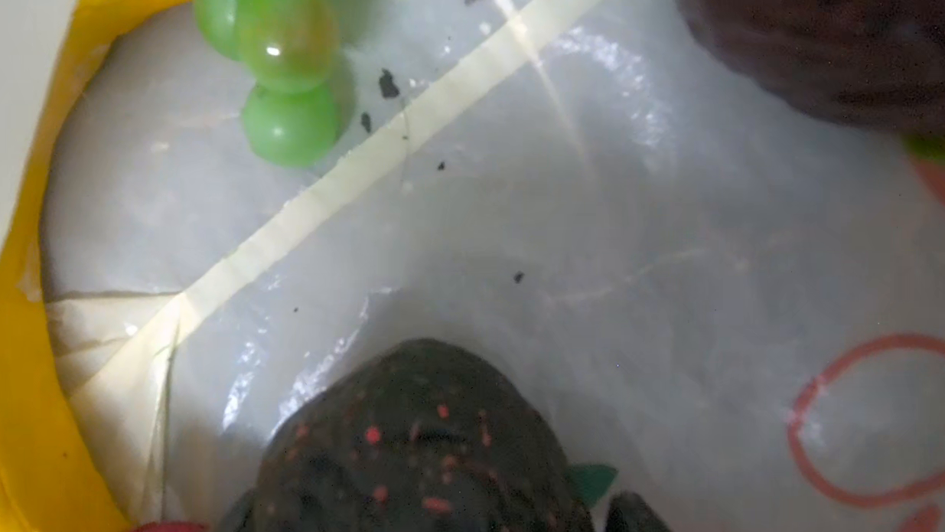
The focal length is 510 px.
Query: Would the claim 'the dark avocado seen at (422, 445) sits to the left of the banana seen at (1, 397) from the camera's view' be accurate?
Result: no
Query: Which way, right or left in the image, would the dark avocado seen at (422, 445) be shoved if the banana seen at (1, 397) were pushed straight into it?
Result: right
